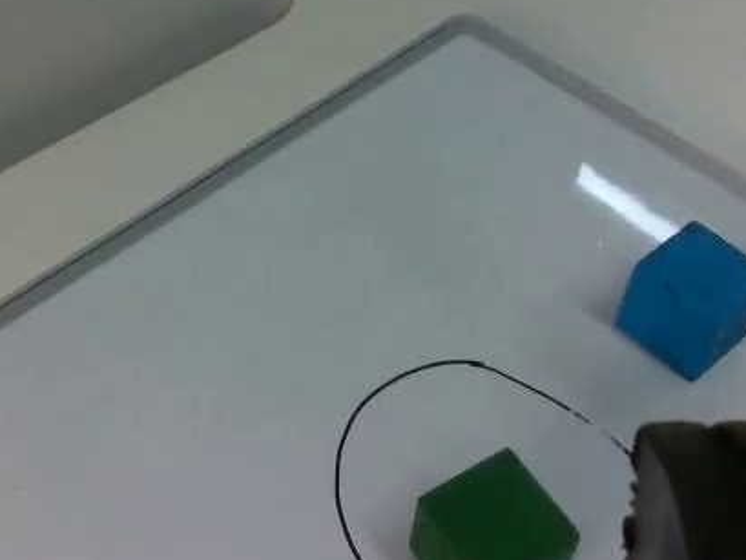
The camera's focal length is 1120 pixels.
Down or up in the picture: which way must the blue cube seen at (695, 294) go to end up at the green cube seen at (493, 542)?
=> Down.
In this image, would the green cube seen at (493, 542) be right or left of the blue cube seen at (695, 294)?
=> Left.
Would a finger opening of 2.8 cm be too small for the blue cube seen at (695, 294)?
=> Yep.
